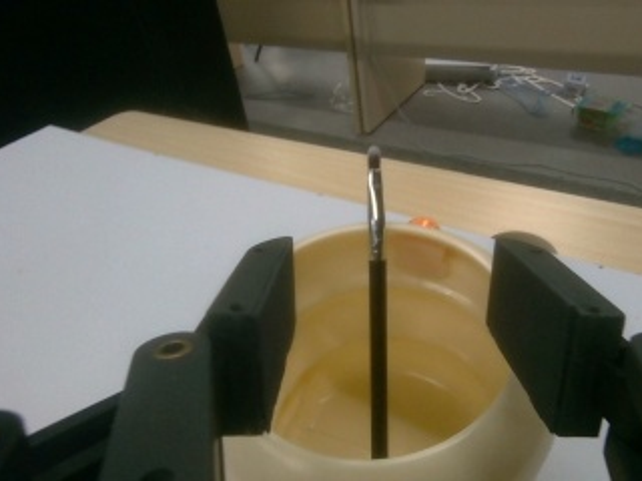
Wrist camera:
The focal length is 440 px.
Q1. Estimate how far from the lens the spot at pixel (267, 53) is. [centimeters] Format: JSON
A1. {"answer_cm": 284.2}

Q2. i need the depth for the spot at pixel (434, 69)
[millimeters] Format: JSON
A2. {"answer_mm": 2116}

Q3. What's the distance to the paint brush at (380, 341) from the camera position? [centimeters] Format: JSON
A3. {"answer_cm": 14.4}

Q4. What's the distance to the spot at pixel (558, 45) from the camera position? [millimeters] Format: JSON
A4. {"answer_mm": 1286}

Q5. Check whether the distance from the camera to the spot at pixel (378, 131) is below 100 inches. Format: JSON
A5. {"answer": true}

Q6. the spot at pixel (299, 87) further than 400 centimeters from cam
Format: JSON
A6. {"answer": false}

